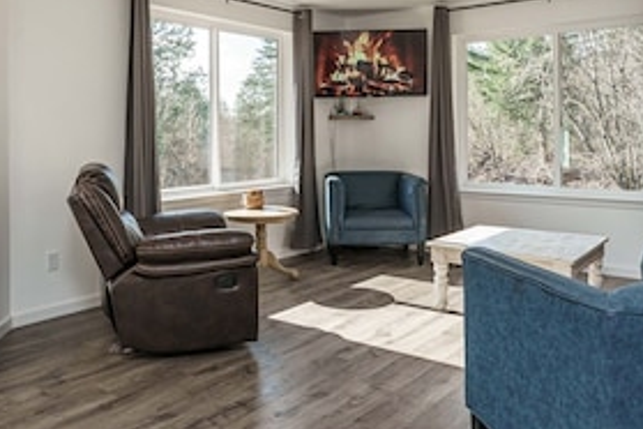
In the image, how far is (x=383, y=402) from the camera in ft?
9.42

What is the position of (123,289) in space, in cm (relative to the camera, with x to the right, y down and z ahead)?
(-104, 37, 319)

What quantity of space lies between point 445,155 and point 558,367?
417 centimetres

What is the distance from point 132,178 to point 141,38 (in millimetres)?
1000

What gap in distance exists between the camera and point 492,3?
18.0 ft

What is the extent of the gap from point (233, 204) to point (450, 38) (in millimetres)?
2567

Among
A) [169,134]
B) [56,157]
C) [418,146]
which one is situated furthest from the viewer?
[418,146]

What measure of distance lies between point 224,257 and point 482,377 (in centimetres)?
161

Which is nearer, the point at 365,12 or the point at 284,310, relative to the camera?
the point at 284,310

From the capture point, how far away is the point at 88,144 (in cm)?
411

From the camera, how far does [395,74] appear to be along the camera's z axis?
229 inches

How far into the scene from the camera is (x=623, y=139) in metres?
5.11

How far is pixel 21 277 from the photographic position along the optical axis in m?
3.86

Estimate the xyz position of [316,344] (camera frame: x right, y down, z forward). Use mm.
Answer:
(-41, 702, 3569)

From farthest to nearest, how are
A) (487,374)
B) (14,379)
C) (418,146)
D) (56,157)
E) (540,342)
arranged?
(418,146) → (56,157) → (14,379) → (487,374) → (540,342)

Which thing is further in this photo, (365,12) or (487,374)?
(365,12)

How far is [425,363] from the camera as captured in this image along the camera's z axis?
332 cm

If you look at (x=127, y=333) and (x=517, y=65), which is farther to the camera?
(x=517, y=65)

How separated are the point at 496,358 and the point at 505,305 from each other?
21 centimetres

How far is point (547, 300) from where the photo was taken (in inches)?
66.7

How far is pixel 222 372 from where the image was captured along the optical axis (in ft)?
10.4

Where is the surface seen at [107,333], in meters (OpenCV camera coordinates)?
(-1.29, 0.69, 3.72)

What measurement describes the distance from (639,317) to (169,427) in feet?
6.05
